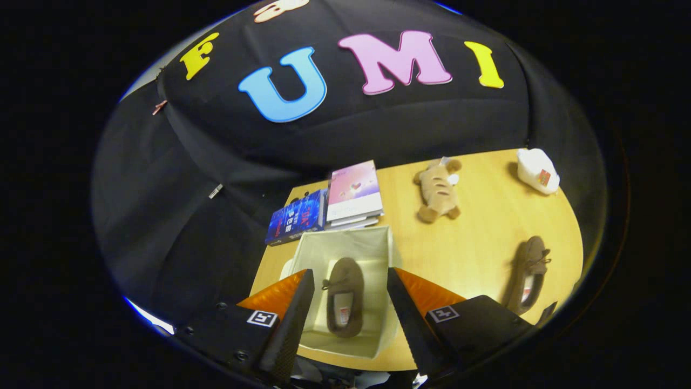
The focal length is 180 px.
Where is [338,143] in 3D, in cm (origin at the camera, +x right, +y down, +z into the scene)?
(-4.9, -27.7, 71.2)

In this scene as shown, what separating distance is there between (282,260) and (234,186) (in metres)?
0.624

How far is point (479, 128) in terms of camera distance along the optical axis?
1.861ft

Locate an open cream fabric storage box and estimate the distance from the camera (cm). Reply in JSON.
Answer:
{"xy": [373, 246], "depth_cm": 36.9}

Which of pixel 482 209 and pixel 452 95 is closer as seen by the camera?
pixel 482 209

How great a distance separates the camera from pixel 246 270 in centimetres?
82.3

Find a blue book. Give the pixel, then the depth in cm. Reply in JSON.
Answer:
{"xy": [294, 216], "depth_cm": 64.6}

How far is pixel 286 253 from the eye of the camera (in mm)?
574

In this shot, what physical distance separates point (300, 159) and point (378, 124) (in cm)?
39.4

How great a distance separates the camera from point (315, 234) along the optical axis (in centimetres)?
37.9

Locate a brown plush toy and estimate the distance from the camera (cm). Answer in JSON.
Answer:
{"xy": [437, 189], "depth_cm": 45.7}

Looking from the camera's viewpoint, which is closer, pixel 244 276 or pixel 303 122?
pixel 303 122

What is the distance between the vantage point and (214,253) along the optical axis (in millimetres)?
699

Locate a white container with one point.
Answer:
(537, 170)

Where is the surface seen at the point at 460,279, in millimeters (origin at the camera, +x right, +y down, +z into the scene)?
(258, 211, 318)

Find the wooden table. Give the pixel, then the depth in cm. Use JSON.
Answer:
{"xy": [480, 237], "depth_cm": 36.4}

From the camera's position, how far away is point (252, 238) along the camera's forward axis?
36.21 inches

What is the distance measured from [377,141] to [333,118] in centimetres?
21.0

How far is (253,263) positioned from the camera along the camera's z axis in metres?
0.875

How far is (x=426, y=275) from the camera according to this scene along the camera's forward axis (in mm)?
366

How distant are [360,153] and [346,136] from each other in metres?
0.111
